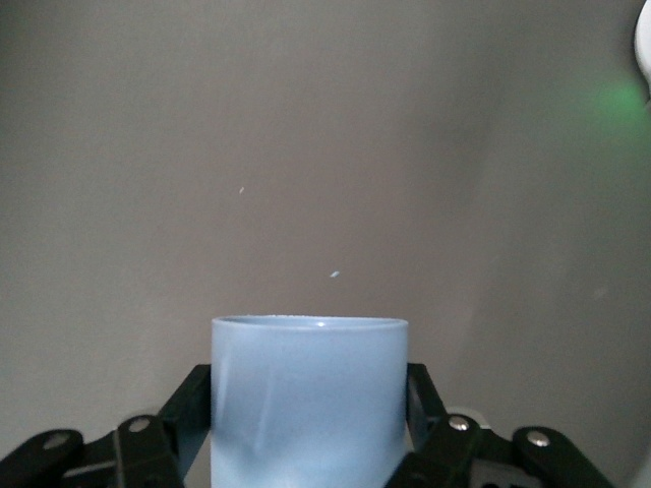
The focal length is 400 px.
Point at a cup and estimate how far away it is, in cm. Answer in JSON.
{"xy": [308, 388], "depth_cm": 11.2}
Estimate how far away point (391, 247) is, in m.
0.517
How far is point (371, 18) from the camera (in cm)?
47.8
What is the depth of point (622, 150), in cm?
53.0
